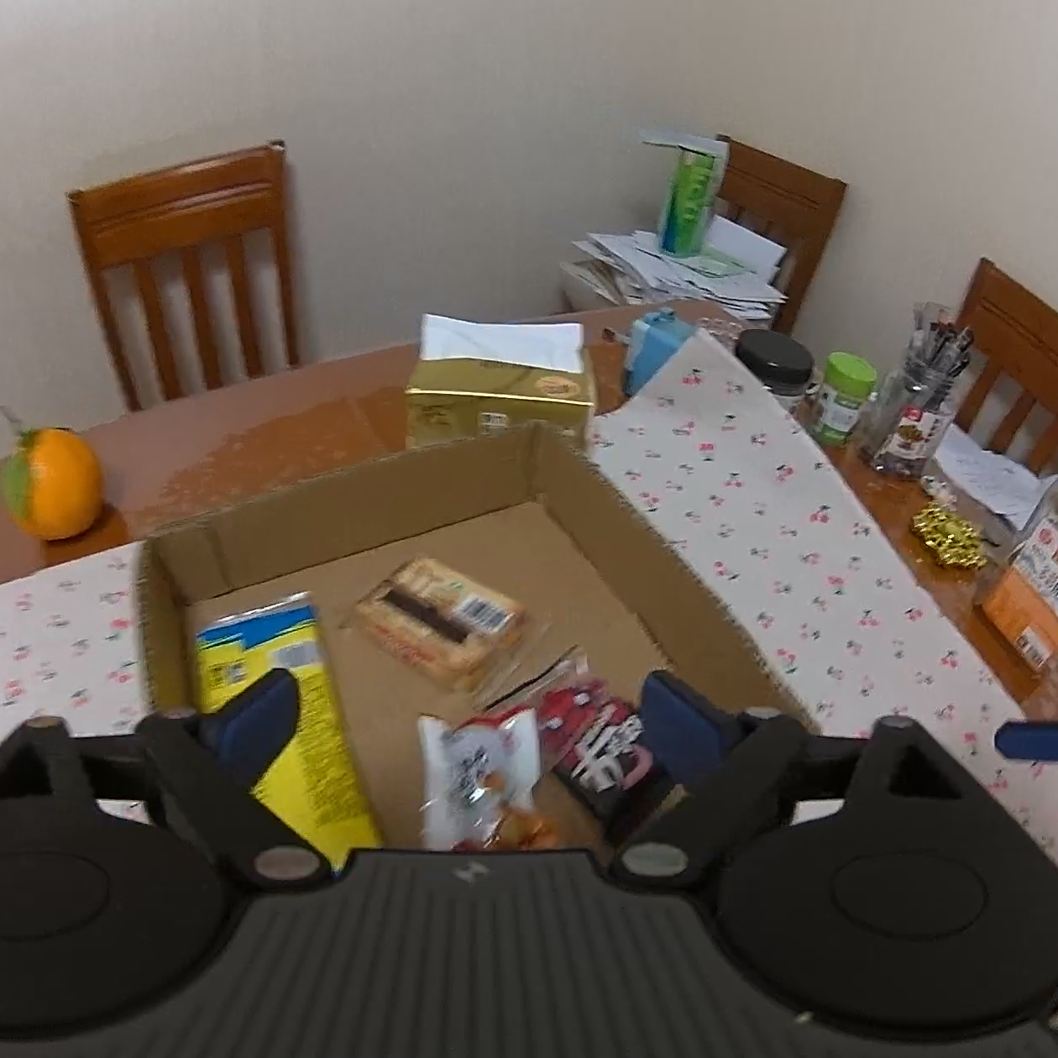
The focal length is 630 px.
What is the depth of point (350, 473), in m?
0.345
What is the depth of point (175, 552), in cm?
31.6
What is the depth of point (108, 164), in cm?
80.5
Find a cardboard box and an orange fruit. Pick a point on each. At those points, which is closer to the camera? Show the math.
Cardboard box: at (461, 396), depth ≈ 42.9 cm
Orange fruit: at (50, 479), depth ≈ 36.0 cm
Comparison: 36.0 < 42.9
Closer: orange fruit
